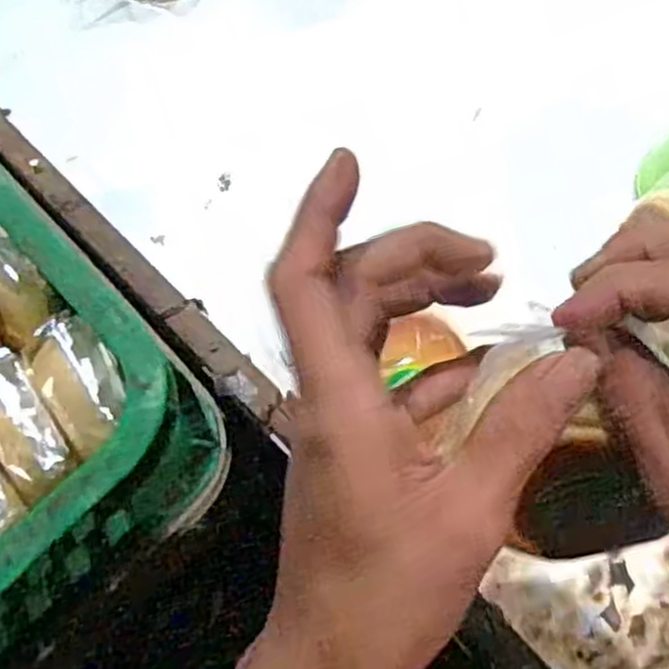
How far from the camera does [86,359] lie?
1.319 ft

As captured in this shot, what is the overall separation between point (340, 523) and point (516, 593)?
25.0 centimetres

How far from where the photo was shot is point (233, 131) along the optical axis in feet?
1.73

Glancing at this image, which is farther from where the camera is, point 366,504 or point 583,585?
point 583,585

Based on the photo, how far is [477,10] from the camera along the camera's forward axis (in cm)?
54.4

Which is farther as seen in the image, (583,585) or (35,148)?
(35,148)

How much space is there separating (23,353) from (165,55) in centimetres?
26.1

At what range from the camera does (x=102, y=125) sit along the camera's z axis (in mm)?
532

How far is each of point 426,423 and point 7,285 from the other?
0.27 metres

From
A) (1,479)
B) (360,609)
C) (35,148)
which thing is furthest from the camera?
(35,148)

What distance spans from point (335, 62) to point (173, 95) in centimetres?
12.1

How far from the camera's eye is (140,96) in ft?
1.78

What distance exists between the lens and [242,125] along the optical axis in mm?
528

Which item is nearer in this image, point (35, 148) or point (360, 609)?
point (360, 609)

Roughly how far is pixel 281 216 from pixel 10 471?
0.718ft

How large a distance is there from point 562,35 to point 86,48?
35.7 centimetres

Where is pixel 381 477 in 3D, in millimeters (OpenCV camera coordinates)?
(13, 38, 206)

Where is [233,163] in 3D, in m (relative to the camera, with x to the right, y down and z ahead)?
(-0.069, -0.119, 0.517)

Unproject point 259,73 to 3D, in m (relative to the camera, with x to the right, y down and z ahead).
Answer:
(-0.055, -0.194, 0.543)

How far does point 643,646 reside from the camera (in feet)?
1.35

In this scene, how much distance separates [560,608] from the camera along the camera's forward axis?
16.52 inches

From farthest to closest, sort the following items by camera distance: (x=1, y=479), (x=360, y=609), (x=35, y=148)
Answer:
(x=35, y=148), (x=1, y=479), (x=360, y=609)

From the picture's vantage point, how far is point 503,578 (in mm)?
425
